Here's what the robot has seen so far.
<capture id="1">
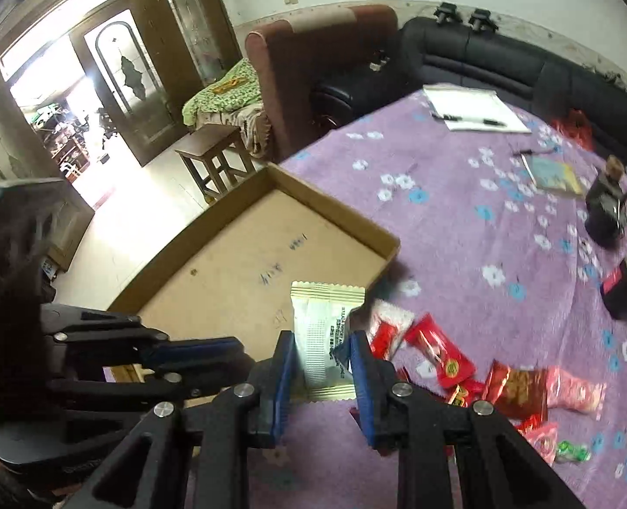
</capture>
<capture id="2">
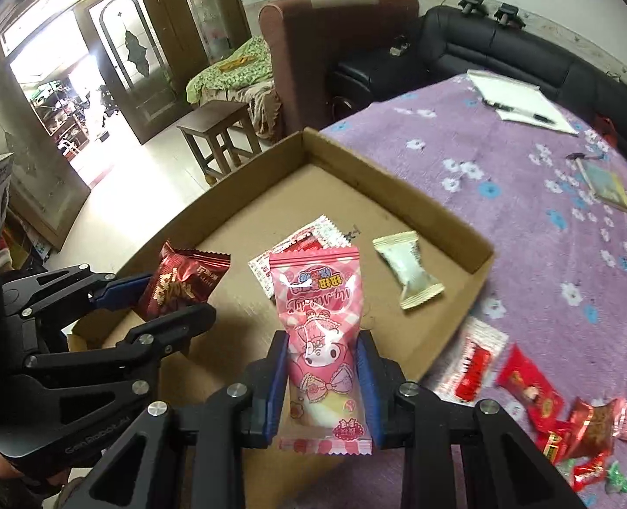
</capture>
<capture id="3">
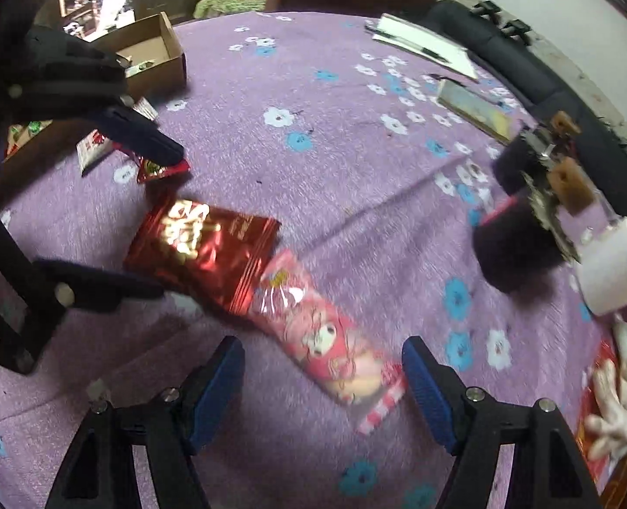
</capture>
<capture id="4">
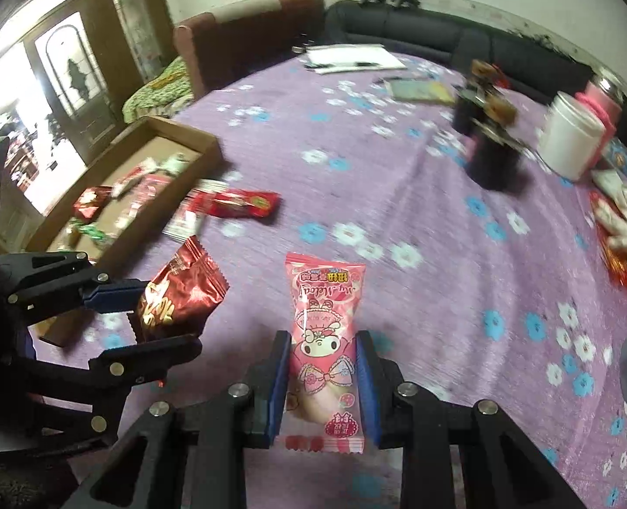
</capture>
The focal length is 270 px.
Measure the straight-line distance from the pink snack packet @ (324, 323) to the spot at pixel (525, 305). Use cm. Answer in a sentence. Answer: A string stretched from the pink snack packet @ (324, 323) to the spot at pixel (525, 305) would measure 17.7 cm.
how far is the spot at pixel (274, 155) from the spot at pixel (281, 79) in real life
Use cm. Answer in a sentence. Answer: The straight-line distance between the spot at pixel (281, 79) and the spot at pixel (274, 155) is 26.1 cm.
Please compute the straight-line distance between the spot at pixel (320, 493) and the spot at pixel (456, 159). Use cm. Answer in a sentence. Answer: In the real scene, the spot at pixel (320, 493) and the spot at pixel (456, 159) are separated by 33.5 cm, point to point.
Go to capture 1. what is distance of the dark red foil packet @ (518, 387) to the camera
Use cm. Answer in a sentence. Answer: From where the picture was taken, the dark red foil packet @ (518, 387) is about 15.1 cm away.
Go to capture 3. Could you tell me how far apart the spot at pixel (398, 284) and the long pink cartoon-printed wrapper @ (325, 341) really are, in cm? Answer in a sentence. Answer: Measured in 3D, the distance from the spot at pixel (398, 284) to the long pink cartoon-printed wrapper @ (325, 341) is 5.7 cm.
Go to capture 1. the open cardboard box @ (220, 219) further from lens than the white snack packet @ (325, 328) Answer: yes
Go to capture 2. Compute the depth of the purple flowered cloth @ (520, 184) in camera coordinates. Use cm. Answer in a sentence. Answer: In camera coordinates, the purple flowered cloth @ (520, 184) has a depth of 22.3 cm.
